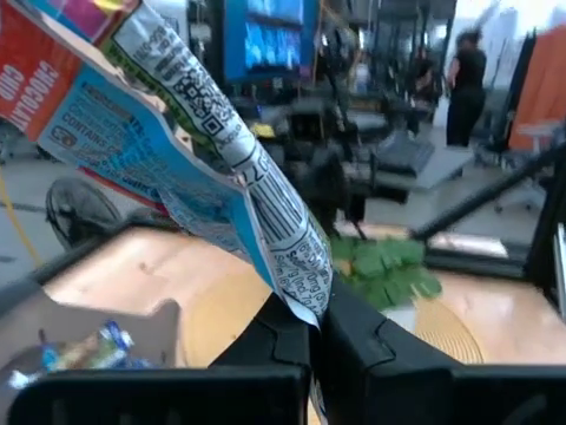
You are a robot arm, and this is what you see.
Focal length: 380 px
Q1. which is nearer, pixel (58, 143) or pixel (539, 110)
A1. Pixel (58, 143)

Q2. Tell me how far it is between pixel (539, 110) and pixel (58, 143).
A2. Approx. 4.46 metres

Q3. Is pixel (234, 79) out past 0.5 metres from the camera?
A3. Yes

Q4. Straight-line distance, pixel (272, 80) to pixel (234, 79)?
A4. Approx. 0.26 metres

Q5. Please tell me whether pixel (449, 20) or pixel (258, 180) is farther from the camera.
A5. Pixel (449, 20)

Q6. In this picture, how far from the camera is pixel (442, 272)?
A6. Approx. 0.66 metres

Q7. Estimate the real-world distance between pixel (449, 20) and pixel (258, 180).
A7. Approx. 4.36 metres

